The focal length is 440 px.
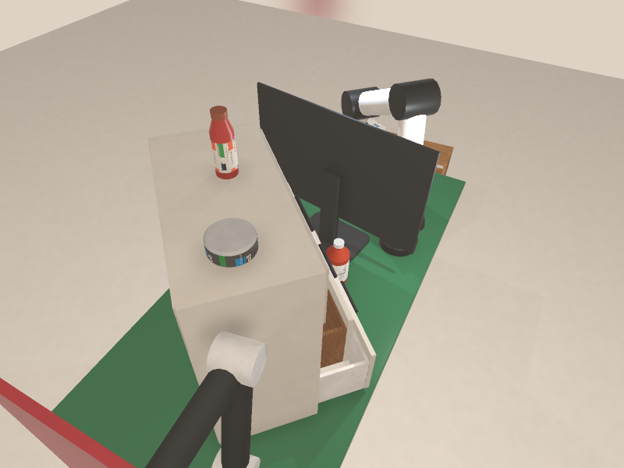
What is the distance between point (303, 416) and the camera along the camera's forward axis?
1045 millimetres

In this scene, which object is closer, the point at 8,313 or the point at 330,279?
the point at 330,279

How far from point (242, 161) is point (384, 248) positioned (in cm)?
67.9

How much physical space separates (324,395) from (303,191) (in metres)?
0.64

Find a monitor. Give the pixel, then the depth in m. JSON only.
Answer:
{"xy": [349, 171], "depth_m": 1.245}

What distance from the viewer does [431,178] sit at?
1086 millimetres

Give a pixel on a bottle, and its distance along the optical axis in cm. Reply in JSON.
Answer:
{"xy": [223, 143], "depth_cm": 79.9}

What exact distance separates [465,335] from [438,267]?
1.509 feet

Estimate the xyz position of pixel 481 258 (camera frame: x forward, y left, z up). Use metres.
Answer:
(2.662, -1.018, -0.147)

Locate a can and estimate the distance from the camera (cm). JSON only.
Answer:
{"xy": [231, 242], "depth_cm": 68.7}

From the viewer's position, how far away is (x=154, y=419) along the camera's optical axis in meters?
1.04

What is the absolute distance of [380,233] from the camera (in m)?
1.31

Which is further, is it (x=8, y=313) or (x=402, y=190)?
(x=8, y=313)

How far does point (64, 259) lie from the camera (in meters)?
2.60

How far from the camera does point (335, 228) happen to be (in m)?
1.40

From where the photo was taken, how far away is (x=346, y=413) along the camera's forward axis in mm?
1061

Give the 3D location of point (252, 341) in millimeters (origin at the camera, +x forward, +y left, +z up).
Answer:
(672, 90, -162)

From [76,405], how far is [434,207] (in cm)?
124.9

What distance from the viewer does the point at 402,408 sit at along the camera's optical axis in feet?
6.57

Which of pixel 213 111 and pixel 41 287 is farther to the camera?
pixel 41 287
